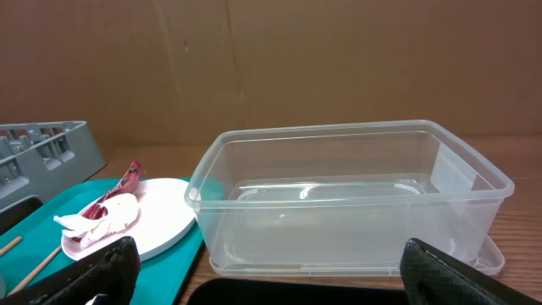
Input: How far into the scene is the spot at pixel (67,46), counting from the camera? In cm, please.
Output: 60.9 cm
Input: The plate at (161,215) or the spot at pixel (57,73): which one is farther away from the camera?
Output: The spot at pixel (57,73)
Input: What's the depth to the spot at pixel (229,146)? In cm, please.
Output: 42.4 cm
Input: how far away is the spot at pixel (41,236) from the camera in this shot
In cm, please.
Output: 40.5 cm
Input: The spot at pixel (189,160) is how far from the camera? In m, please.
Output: 0.601 m
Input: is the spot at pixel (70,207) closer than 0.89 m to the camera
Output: Yes
